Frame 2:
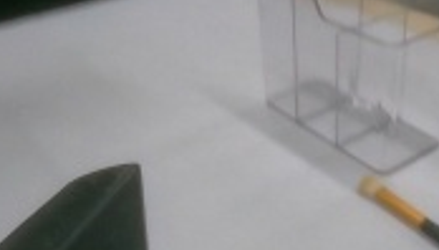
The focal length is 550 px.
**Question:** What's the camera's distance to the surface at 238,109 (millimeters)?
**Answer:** 395

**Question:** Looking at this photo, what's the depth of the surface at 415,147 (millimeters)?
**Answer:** 322

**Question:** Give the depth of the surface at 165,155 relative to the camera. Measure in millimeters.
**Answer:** 359

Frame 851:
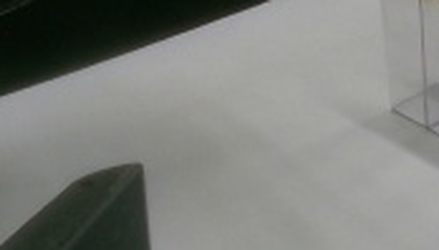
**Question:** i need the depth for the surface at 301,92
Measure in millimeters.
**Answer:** 445

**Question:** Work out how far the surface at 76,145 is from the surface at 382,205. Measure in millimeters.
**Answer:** 252

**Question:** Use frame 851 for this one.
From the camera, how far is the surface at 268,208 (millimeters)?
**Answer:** 326

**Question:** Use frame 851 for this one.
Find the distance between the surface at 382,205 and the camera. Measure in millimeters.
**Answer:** 303

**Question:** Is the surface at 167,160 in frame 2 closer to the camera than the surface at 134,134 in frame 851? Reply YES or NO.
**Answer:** YES

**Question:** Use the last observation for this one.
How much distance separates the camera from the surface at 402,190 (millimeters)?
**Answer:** 310

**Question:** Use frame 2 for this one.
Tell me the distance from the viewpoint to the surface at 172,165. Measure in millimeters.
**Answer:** 348

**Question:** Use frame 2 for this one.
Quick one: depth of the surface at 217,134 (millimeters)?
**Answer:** 369

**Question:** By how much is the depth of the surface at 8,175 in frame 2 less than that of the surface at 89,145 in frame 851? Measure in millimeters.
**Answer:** 83

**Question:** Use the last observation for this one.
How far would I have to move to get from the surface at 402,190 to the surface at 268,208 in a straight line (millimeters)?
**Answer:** 80

